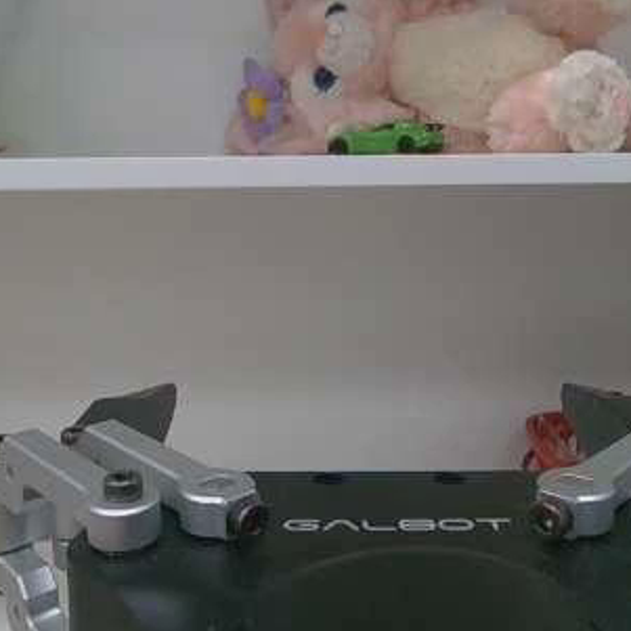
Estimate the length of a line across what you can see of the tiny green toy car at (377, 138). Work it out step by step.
Real size ≈ 7.9 cm
Opposite edges: (329, 140), (443, 136)
Apparent size = √((443 - 329)² + (140 - 136)²) = 114 px
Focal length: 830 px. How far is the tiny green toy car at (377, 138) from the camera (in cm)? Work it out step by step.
Depth = focal length × real size / apparent size = 830 × 7.9 / 114 = 57.5 cm
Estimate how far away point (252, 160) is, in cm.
48.4
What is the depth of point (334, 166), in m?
0.486
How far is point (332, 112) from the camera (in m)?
0.629
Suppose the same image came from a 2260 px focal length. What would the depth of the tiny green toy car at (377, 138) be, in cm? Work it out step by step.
Depth = focal length × real size / apparent size = 2260 × 7.9 / 114 = 156.6 cm
